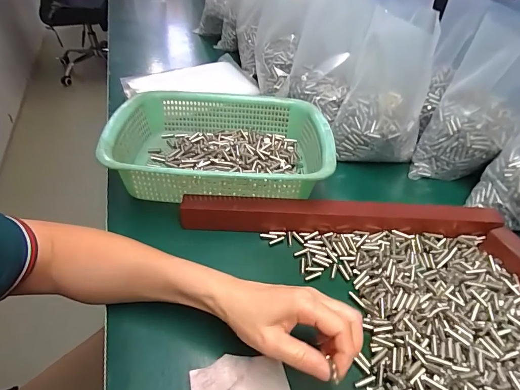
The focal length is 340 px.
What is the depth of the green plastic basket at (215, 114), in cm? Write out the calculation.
Endpoints: (95, 149), (336, 149)
Physical size ~ 35.4 cm
Size in the image = 336 - 95 = 241 px
Depth = focal length * physical size / size in the image = 340 * 35.4 / 241 = 49.9 cm
